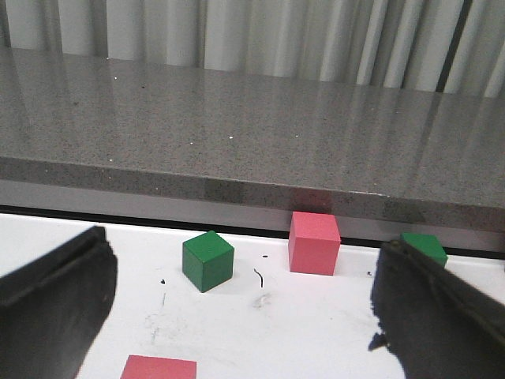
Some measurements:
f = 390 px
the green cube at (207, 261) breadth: 7.6 cm
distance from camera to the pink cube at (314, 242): 50.2 cm
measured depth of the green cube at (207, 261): 46.4 cm
